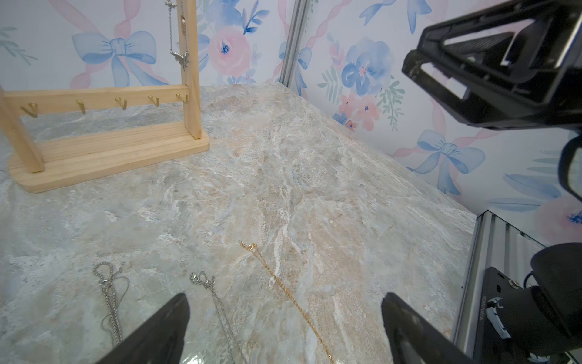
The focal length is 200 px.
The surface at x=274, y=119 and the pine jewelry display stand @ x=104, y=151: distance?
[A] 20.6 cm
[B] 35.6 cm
[B]
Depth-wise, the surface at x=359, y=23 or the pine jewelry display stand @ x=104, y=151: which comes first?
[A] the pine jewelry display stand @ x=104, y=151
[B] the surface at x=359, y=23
[A]
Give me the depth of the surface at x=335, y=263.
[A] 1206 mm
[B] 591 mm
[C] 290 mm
[C]
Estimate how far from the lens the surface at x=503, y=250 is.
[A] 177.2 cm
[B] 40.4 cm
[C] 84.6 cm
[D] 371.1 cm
[B]
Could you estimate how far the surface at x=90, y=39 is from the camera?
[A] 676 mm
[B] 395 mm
[B]
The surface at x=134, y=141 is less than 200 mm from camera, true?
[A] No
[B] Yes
[A]
